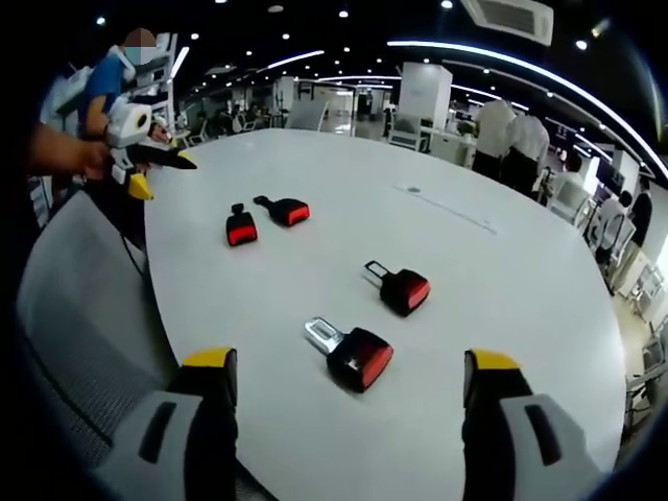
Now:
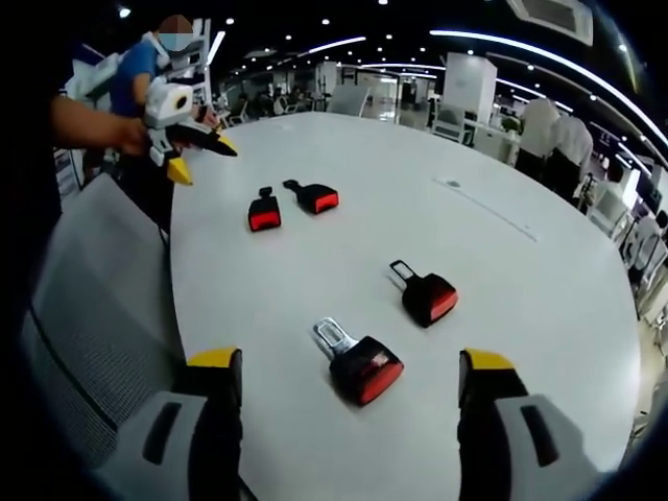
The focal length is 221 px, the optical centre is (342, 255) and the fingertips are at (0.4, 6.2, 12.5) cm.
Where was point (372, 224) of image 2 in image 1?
[342, 232]
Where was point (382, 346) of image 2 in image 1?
[372, 334]
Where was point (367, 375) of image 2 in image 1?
[362, 363]
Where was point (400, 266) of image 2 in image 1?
[374, 266]
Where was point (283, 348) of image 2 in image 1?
[277, 348]
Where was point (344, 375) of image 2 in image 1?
[342, 365]
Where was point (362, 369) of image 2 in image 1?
[357, 358]
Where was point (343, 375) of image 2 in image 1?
[341, 366]
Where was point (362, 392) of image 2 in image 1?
[361, 379]
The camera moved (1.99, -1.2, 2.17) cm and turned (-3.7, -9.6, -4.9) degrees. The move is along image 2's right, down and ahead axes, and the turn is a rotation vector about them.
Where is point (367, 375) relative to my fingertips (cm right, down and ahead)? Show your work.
In image 1: (362, 363)
Lens distortion: too large to triangulate
Depth by eye ≈ 15.2 cm
Right of the camera ≈ 1.9 cm
Down from the camera ≈ 9.2 cm
From the fingertips = (right, down, depth) − fingertips = (1.9, 9.2, 15.2) − (0.4, 6.2, 12.5) = (1.5, 3.0, 2.7) cm
Between the fingers? no
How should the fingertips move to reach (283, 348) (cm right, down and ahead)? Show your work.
In image 1: (277, 348)
Lens distortion: small
Without the rotation = (277, 348) rotated by (3.7, 9.6, 4.9) degrees = (310, 325)
Disparity in x = 310 − 283 = 27 px
Pixels from centre = 310 − 342 = -32 px
Depth = (focal length × move right − pixels from centre × move ahead) ÷ disparity = (221 × 1.99 − (-32) × 2.17) ÷ 27 = (439.79 − (-69.44)) ÷ 27 = 509.23 ÷ 27 = 18.9 cm
Right of the camera ≈ -5.6 cm
Down from the camera ≈ 8.7 cm
From the fingertips = (right, down, depth) − fingertips = (-5.6, 8.7, 18.9) − (0.4, 6.2, 12.5) = (-6.0, 2.5, 6.4) cm
Between the fingers? no
